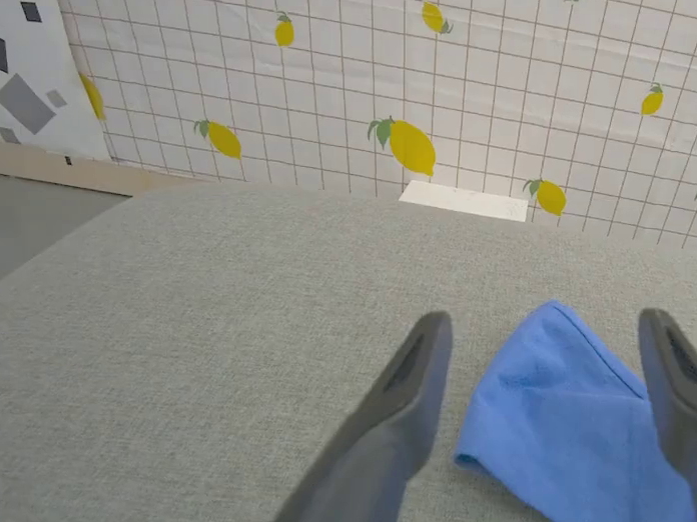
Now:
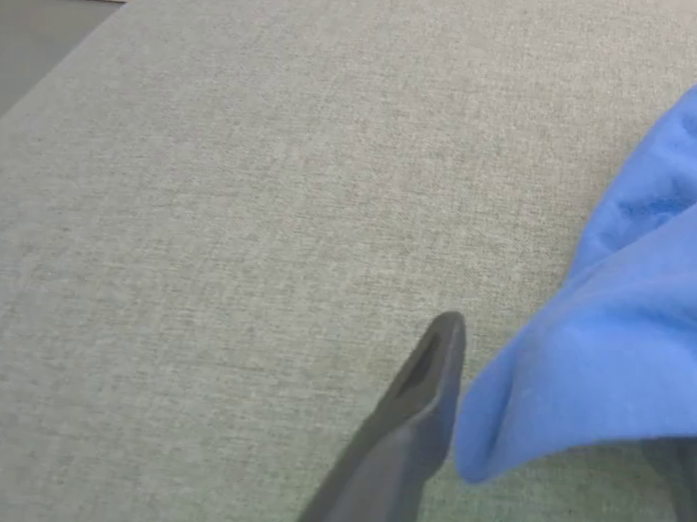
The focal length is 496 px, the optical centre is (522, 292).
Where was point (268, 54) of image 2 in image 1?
[224, 256]
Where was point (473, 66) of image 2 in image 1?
[377, 271]
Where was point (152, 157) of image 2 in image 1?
[118, 327]
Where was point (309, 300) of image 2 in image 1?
[222, 434]
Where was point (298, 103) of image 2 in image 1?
[240, 293]
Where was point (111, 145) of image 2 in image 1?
[86, 316]
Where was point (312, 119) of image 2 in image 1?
[249, 305]
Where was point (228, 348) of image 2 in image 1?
[152, 467]
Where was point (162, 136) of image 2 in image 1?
[128, 312]
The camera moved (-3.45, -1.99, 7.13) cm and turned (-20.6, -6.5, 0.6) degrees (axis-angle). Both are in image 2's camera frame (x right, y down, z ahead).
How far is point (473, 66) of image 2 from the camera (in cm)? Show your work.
Match in image 1: (377, 271)
Lens distortion: small
With the camera's turn undone = (377, 271) rotated by (20.6, 6.5, -0.6) degrees = (426, 86)
Parallax in x = 426 − 473 = -47 px
Pixels from centre = 426 − 522 = -96 px
Depth = (focal length × move right − pixels from centre × move ahead) ÷ parallax = (496 × (-3.45) − (-96) × 7.13) ÷ (-47) = (-1711.2 − (-684.48)) ÷ (-47) = -1026.72 ÷ (-47) = 21.8 cm
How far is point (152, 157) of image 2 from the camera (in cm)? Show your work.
Match in image 1: (118, 327)
Lens distortion: too large to triangulate
Estimated depth ≈ 18.7 cm
